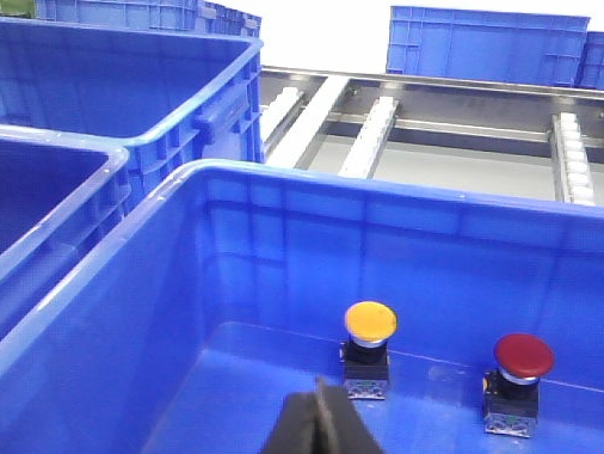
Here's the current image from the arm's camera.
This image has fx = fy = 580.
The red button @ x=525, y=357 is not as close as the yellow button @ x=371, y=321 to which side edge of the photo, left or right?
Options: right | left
left
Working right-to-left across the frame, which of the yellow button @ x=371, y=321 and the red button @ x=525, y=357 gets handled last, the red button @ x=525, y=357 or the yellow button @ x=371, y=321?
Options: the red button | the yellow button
the yellow button
